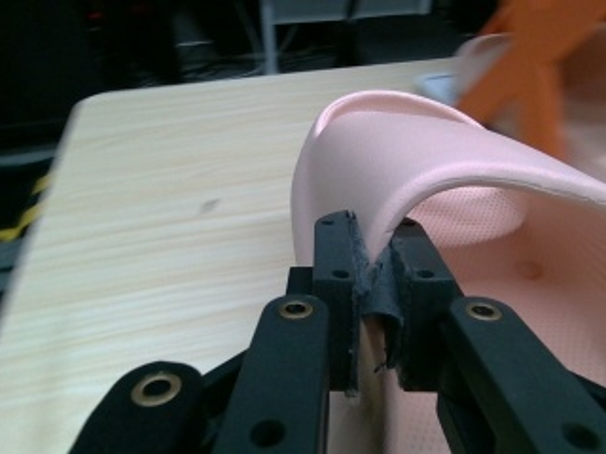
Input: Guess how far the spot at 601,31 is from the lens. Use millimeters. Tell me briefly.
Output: The camera is 293 mm from the spot at 601,31.
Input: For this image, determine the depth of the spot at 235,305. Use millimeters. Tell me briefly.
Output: Maybe 226 mm.
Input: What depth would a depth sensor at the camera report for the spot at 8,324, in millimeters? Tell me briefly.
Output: It's roughly 224 mm from the lens.
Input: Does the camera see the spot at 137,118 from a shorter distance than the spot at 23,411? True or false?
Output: false
